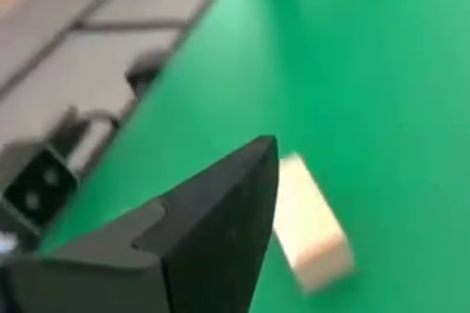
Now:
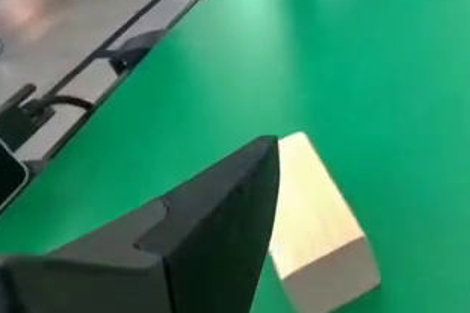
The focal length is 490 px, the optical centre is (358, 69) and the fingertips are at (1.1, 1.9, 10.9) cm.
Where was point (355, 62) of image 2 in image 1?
[334, 80]
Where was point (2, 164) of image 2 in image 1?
[59, 175]
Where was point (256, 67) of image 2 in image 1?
[250, 80]
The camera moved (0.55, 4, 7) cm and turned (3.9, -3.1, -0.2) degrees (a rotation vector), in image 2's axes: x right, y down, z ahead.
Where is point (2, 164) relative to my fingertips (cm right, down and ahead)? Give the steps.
Match in image 1: (59, 175)
Lens distortion: small
Corrected for the turn = (59, 175) rotated by (-3.9, 3.1, 0.2) degrees = (89, 206)
Shift in x = 89 - 2 = 87 px
Pixels from centre = 89 - 358 = -269 px
Depth = (focal length * move right - pixels from centre * move ahead) / shift = (490 * 0.55 - (-269) * 7) / 87 = (269.5 - (-1883)) / 87 = 2152.5 / 87 = 24.7 cm
Right of the camera ≈ -18.2 cm
Down from the camera ≈ 4.8 cm
From the fingertips = (right, down, depth) - fingertips = (-18.2, 4.8, 24.7) - (1.1, 1.9, 10.9) = (-19.3, 2.9, 13.8) cm
Between the fingers? no
